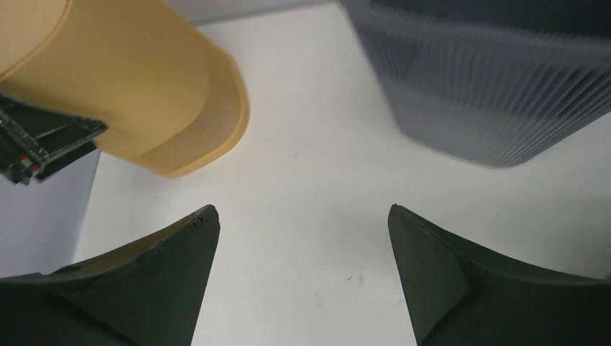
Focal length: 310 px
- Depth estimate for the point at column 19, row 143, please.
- ~31.1 cm.
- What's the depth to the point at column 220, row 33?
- ~64.0 cm.
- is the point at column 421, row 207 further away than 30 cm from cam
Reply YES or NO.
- YES.
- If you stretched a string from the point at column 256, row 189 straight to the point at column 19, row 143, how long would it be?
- ~30.2 cm.
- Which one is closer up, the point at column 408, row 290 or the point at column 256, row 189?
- The point at column 408, row 290.
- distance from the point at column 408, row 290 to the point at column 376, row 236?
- ~32.2 cm.
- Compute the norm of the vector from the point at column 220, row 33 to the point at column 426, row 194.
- ~51.2 cm.
